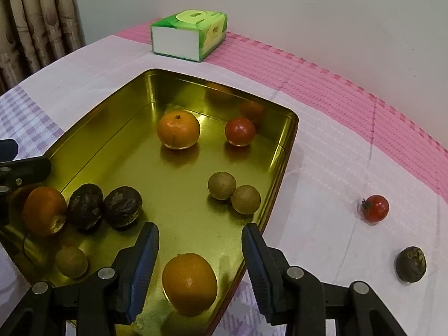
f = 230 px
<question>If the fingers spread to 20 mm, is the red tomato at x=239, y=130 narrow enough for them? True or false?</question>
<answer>False</answer>
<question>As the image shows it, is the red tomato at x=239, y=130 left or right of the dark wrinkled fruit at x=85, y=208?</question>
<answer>Right</answer>
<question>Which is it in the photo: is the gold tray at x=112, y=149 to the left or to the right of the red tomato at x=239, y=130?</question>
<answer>Left</answer>
